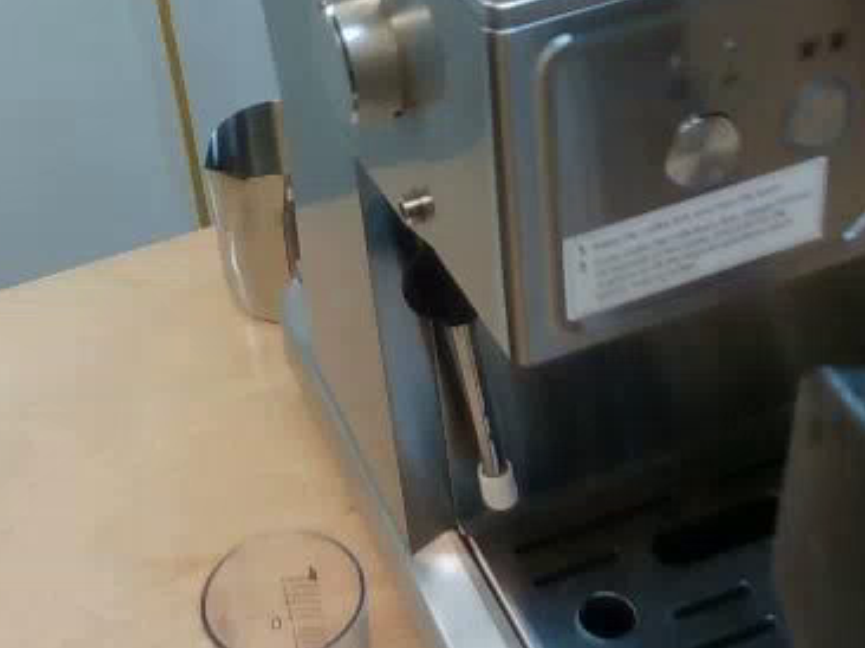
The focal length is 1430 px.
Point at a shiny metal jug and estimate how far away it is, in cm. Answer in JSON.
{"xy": [249, 211], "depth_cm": 71.4}
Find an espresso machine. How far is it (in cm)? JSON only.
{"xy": [679, 43], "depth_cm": 31.2}
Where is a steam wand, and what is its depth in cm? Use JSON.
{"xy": [469, 379], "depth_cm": 48.3}
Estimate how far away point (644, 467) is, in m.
0.546
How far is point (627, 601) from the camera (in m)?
0.497
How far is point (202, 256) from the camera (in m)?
0.795
